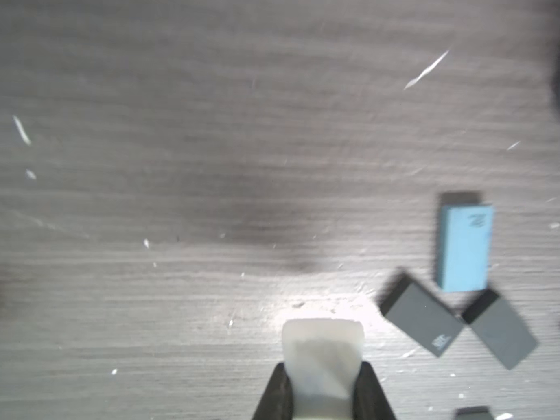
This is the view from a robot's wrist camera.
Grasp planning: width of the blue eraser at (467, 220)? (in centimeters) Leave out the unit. 2.6
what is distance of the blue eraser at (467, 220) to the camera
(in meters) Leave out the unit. 0.140
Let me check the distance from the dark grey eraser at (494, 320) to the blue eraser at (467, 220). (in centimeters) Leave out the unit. 6.0
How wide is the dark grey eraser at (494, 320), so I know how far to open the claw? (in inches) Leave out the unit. 1.0
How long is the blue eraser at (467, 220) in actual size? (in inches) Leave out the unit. 1.7
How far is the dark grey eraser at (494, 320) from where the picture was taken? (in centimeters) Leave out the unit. 15.5
